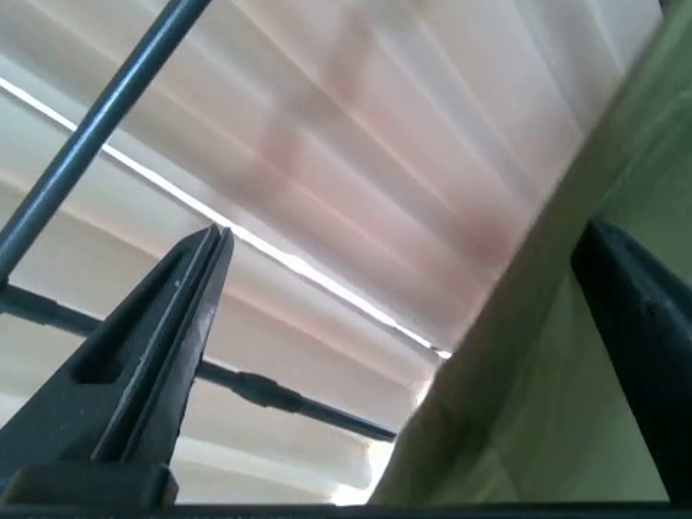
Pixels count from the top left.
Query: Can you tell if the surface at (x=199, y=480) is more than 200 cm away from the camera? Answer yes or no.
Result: no
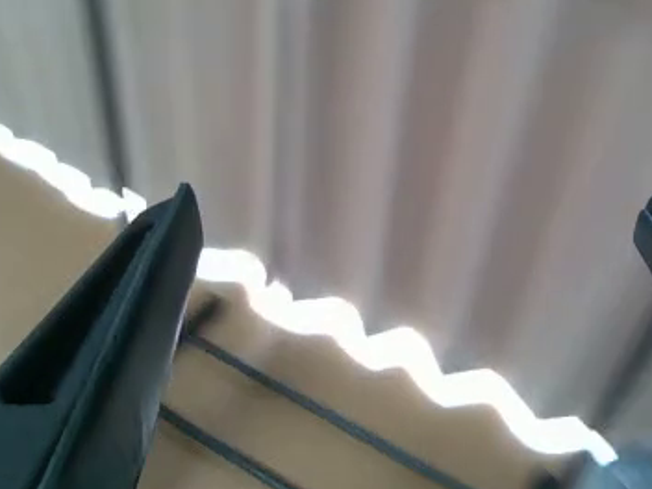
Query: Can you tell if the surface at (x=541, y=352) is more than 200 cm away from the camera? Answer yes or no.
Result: no
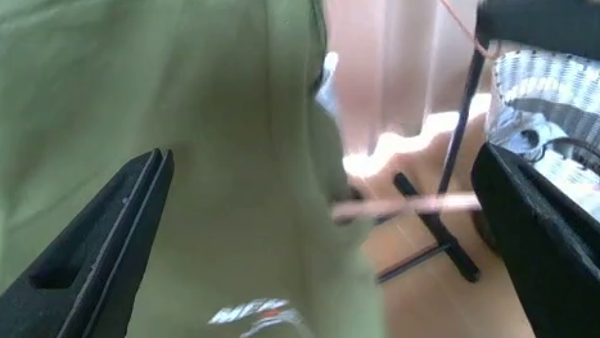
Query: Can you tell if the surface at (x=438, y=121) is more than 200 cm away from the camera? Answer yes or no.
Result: no
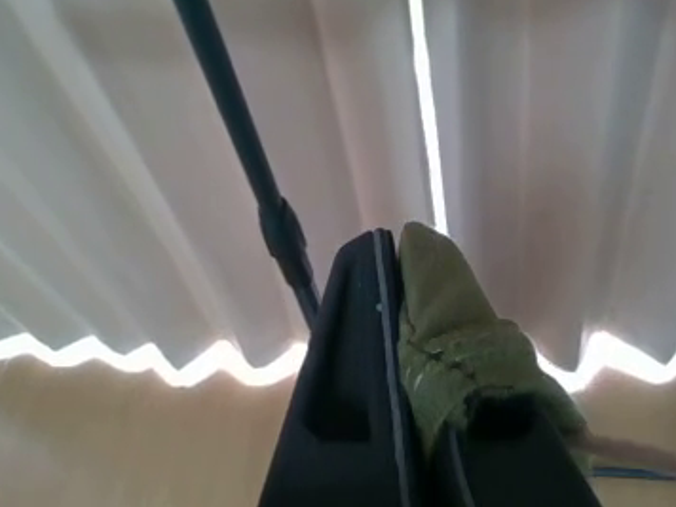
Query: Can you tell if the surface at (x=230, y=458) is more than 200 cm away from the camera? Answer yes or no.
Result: no
